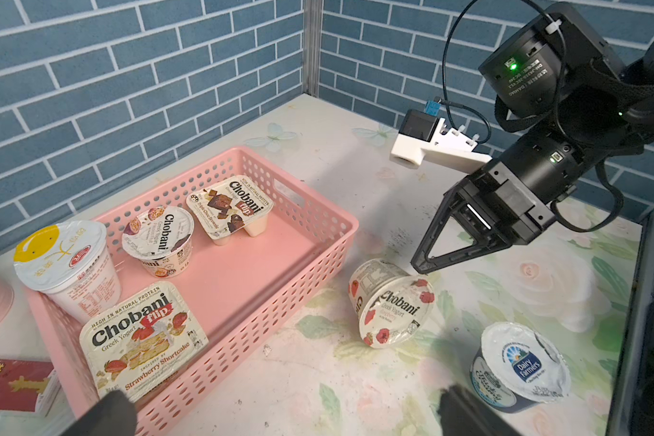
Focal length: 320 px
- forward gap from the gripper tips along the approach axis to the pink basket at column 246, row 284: 0.29 m
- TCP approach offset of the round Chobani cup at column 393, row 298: 0.20 m
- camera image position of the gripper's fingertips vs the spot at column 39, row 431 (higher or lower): higher
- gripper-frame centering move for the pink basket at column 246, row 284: left 0.05 m, down 0.20 m
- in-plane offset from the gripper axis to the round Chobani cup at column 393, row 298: right 0.11 m, down 0.14 m
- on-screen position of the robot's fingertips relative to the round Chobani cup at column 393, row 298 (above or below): below
